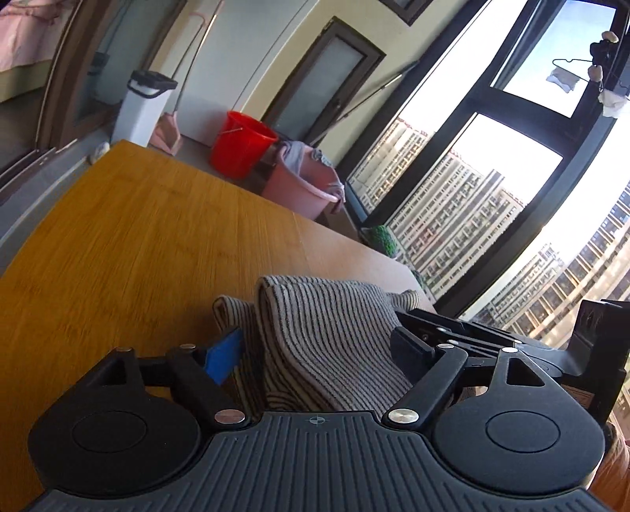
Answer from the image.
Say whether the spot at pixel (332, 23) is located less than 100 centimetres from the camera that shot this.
no
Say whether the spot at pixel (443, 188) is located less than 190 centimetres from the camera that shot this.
yes
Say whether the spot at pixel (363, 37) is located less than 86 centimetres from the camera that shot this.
no
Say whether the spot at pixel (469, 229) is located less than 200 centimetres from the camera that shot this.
yes
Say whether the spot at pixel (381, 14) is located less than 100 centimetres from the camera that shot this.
no
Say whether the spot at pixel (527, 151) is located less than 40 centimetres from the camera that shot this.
no
